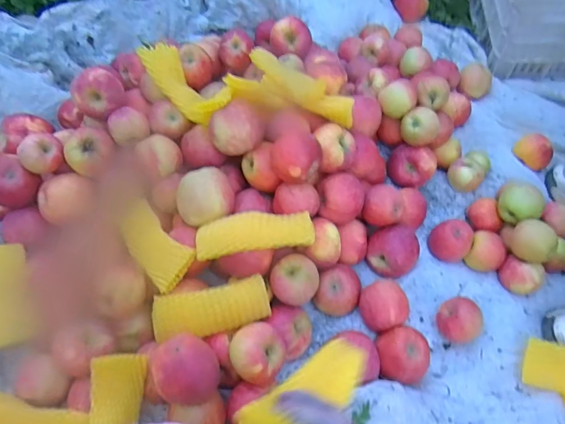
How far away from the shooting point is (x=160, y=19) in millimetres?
884

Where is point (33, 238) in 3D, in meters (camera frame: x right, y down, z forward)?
(-0.360, 0.039, 0.645)

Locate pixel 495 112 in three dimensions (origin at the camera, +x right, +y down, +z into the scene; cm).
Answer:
(42.1, -19.7, 83.5)

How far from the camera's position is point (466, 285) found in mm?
670

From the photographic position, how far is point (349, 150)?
2.038 ft

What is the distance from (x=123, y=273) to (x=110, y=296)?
0.032 meters

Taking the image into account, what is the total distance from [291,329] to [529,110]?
0.647 m

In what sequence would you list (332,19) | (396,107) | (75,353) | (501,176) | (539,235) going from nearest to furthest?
(75,353), (539,235), (396,107), (501,176), (332,19)

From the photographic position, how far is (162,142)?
0.626m

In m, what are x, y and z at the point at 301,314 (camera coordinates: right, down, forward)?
(0.026, 0.144, 0.603)

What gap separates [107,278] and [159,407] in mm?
189

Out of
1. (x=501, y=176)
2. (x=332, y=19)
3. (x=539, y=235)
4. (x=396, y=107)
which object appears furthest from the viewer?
(x=332, y=19)

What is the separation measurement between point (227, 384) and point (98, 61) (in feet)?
2.035

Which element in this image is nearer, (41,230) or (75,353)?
(75,353)

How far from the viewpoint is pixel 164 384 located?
0.508m

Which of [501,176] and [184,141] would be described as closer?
[184,141]

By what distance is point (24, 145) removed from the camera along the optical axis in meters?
0.606

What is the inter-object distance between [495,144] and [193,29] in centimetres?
63.0

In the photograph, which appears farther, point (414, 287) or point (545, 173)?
point (545, 173)

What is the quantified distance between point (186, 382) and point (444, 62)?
0.714 metres

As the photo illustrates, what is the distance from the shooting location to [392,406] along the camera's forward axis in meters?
0.531

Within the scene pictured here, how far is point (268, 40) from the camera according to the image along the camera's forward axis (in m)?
0.802

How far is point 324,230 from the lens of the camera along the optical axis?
603 mm
